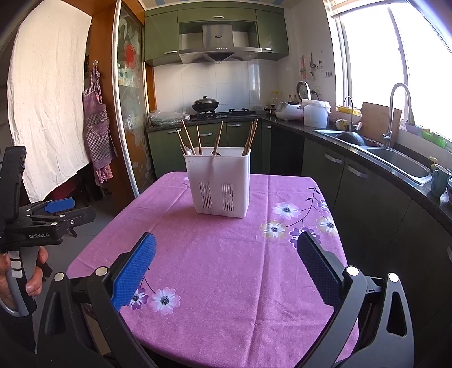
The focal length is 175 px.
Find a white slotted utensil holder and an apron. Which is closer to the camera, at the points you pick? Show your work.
White slotted utensil holder: pixel (219, 184), depth ≈ 38.4 cm
Apron: pixel (97, 130), depth ≈ 105.6 cm
Compare the depths: 38.4 < 105.6
Closer: white slotted utensil holder
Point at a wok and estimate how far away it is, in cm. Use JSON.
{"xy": [205, 105], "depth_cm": 181.6}
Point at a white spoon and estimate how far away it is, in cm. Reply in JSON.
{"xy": [184, 150], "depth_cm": 38.0}
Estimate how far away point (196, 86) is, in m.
2.026
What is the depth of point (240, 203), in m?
0.398
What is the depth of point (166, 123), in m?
1.787
